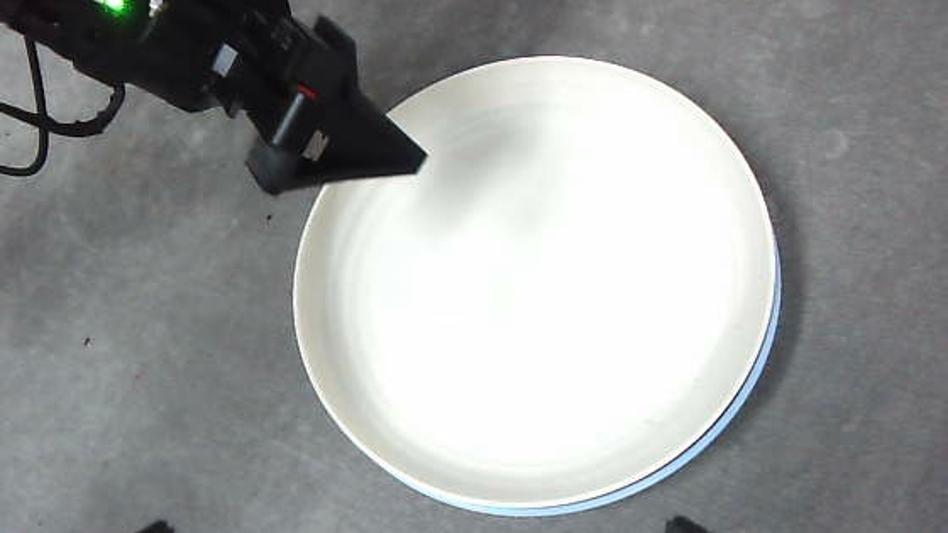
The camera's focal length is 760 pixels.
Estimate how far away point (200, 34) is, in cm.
26.4
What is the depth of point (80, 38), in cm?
25.5
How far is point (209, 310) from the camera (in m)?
0.40
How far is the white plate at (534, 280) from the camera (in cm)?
32.8
